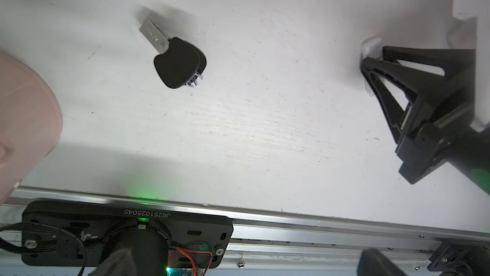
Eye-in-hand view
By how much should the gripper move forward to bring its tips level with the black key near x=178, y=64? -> 0.101 m.
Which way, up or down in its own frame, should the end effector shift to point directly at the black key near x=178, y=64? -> Up.
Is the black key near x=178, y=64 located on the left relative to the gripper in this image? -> Yes.
